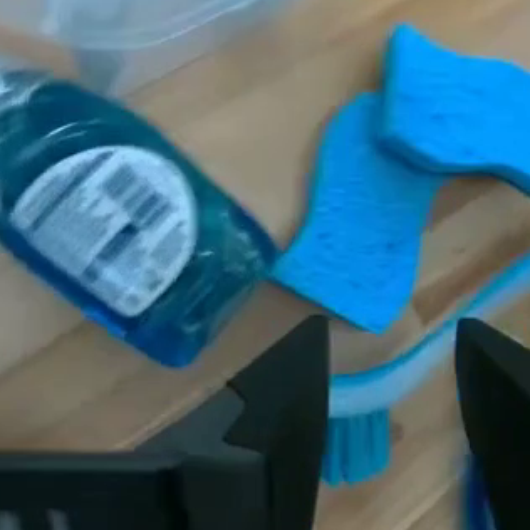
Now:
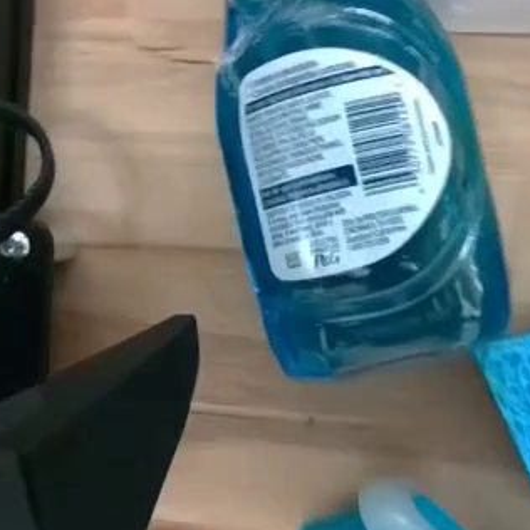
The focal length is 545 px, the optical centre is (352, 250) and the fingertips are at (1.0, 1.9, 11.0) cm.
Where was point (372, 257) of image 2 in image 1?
[179, 265]
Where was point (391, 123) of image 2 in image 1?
[136, 181]
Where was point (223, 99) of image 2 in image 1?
[7, 234]
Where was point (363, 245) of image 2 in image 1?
[169, 262]
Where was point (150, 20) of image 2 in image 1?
out of view
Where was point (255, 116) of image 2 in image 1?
[42, 231]
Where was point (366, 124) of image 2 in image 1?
[122, 192]
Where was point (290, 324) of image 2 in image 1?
[160, 335]
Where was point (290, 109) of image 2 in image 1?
[65, 212]
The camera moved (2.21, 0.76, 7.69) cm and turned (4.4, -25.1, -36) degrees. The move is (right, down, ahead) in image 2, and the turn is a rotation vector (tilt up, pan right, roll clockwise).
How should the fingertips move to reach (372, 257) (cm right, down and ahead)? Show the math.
Match in image 1: (179, 265)
Lens distortion: small
With the camera's turn undone = (179, 265) rotated by (-4.4, 25.1, 36) degrees = (419, 275)
Parallax in x = 419 - 372 = 47 px
Pixels from centre = 419 - 352 = 67 px
Depth = (focal length * move right - pixels from centre * move ahead) / parallax = (545 * 2.21 - 67 * 7.69) / 47 = (1204.45 - 515.23) / 47 = 689.22 / 47 = 14.7 cm
Right of the camera = (x - centre x) * depth / focal length = (372 - 352) * 14.7 / 545 = 0.5 cm
Down from the camera = (y - centre y) * depth / focal length = (257 - 250) * 14.7 / 545 = 0.2 cm
From the fingertips = (right, down, depth) - fingertips = (0.5, 0.2, 14.7) - (1.0, 1.9, 11.0) = (-0.5, -1.7, 3.7) cm
If I closed now, would that point be between the fingertips? no
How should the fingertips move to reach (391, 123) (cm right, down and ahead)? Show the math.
Match in image 1: (136, 181)
Lens distortion: small
With the camera's turn undone = (136, 181) rotated by (-4.4, 25.1, 36) degrees = (435, 188)
Parallax in y = 188 - 123 = 65 px
Pixels from centre = 188 - 250 = -62 px
Depth = (focal length * move down - pixels from centre * move ahead) / parallax = (545 * 0.76 - (-62) * 7.69) / 65 = (414.2 - (-476.78)) / 65 = 890.98 / 65 = 13.7 cm
Right of the camera = (x - centre x) * depth / focal length = (391 - 352) * 13.7 / 545 = 1.0 cm
Down from the camera = (y - centre y) * depth / focal length = (123 - 250) * 13.7 / 545 = -3.2 cm
From the fingertips = (right, down, depth) - fingertips = (1.0, -3.2, 13.7) - (1.0, 1.9, 11.0) = (0.0, -5.1, 2.7) cm
If I closed now, would that point be between the fingertips? no
